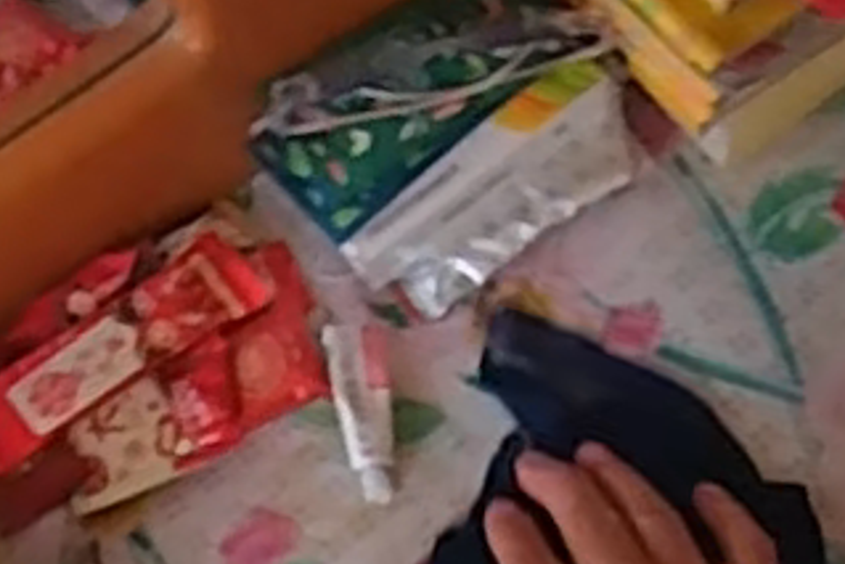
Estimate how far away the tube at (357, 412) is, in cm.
63.7
